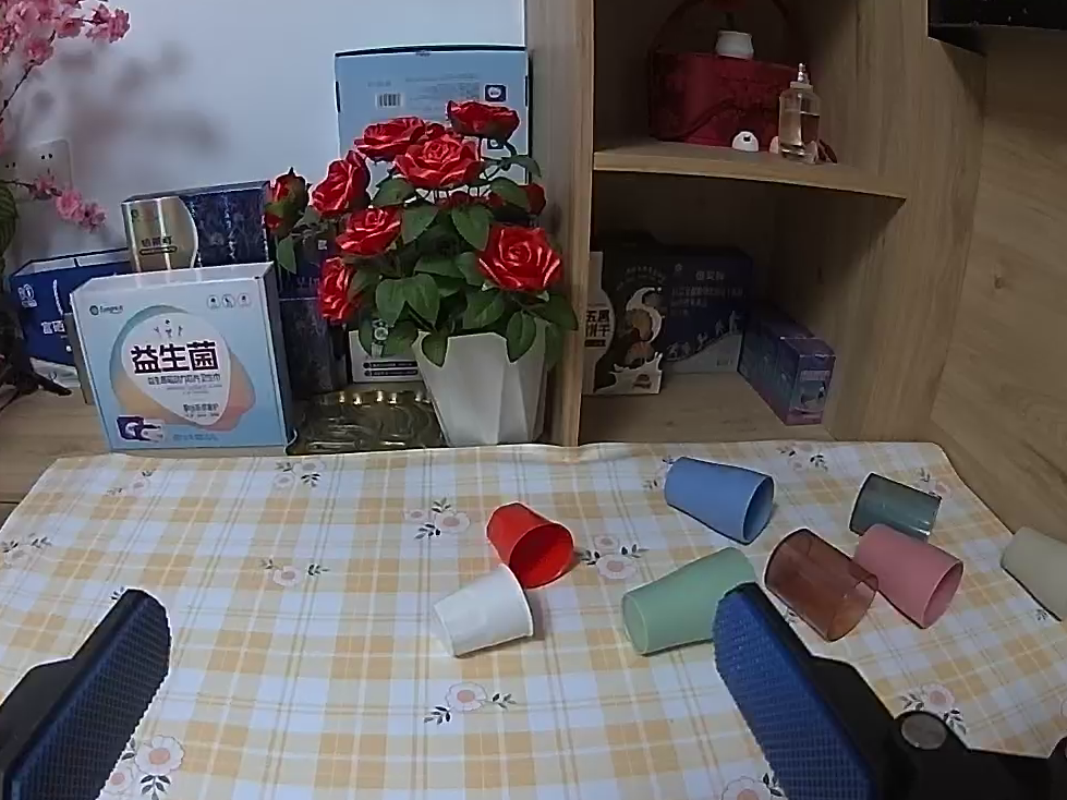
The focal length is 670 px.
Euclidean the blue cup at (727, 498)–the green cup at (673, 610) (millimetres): 169
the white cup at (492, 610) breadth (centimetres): 6.8
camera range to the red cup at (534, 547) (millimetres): 586
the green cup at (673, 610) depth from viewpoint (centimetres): 46.9
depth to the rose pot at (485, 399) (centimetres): 73.7
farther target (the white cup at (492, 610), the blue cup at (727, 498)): blue cup
